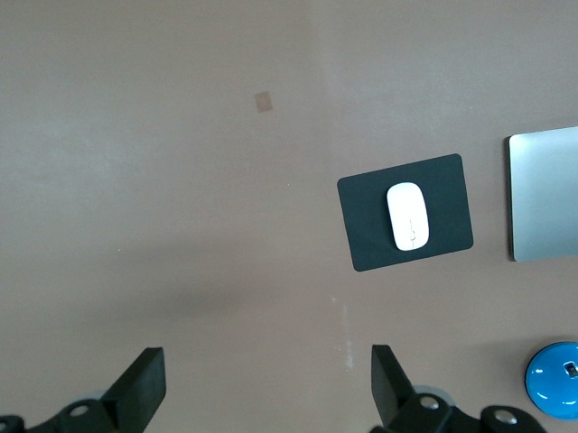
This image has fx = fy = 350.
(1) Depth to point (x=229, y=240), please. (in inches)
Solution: 23.5 in from the camera.
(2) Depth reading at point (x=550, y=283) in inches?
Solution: Its depth is about 23.8 in.
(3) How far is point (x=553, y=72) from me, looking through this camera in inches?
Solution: 21.5 in from the camera.
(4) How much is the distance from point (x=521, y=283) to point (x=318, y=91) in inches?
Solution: I'd say 18.9 in.
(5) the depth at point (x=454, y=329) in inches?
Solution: Approximately 24.4 in.
